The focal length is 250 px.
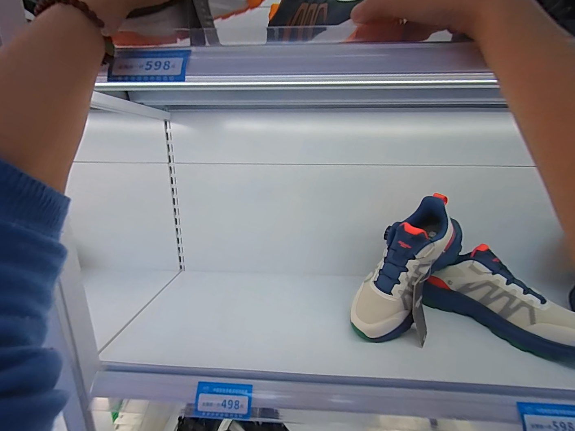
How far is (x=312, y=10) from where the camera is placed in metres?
0.311

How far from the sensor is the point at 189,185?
24.21 inches

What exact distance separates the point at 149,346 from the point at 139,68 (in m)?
0.631

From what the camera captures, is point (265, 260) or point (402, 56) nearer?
point (402, 56)

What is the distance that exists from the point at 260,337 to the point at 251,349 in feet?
0.126

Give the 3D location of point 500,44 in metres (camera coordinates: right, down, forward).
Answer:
(0.168, -0.135, 0.201)

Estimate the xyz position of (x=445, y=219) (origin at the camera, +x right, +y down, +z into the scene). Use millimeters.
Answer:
(265, 7, 426)

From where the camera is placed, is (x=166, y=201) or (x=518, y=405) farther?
(x=166, y=201)

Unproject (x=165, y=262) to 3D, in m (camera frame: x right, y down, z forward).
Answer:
(-0.309, 0.120, 0.641)

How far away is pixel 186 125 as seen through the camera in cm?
85.8

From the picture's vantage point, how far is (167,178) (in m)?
0.594

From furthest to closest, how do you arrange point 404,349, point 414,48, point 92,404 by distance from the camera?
1. point 404,349
2. point 92,404
3. point 414,48

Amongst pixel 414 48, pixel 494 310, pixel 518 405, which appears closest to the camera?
pixel 414 48

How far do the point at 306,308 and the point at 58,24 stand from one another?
68.0 cm

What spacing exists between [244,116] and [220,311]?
2.146 feet

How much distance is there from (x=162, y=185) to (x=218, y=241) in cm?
19.5

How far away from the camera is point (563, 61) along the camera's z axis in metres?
0.176

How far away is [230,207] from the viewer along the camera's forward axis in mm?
674

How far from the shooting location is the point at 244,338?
691 mm

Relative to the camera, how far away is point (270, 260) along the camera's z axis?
28.73 inches

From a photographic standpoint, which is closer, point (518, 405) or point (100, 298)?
point (518, 405)

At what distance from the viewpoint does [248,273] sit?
27.81 inches

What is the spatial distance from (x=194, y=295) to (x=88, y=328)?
1.076 feet
